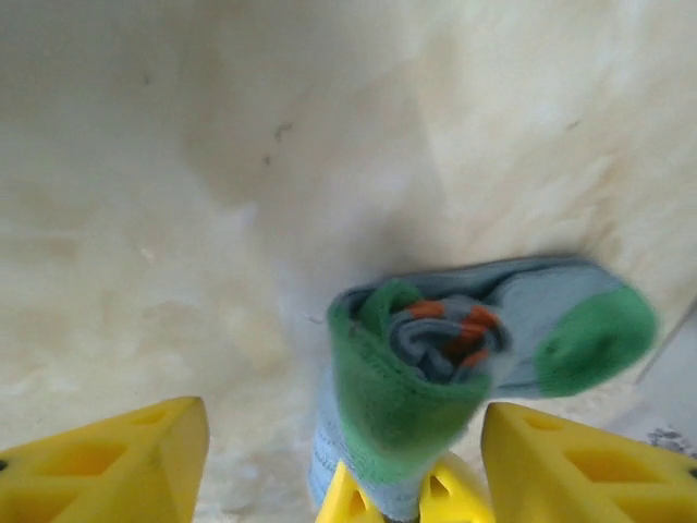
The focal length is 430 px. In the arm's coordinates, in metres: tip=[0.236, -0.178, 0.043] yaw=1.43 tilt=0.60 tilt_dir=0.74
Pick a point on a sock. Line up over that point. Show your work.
Sock: at (427, 345)
Where the gripper would land: (337, 407)
Gap right in the image ~ 0.029 m
Gap up in the image ~ -0.003 m
Image right, in the arm's axes = (cos(yaw), sin(yaw)) = (cos(1.43), sin(1.43)) = (0.140, 0.990)
Image up, in the arm's axes = (-sin(yaw), cos(yaw)) = (-0.990, 0.140)
Move = gap right * image right + gap up * image up = 0.029 * (0.140, 0.990) + (-0.003) * (-0.990, 0.140) = (0.007, 0.028) m
Target = tip + move = (0.236, -0.178) + (0.007, 0.028) = (0.243, -0.150) m
Distance to move = sqrt(0.007**2 + 0.028**2) = 0.029 m
Already lined up (within 0.02 m)? 0.029 >= 0.02, so no
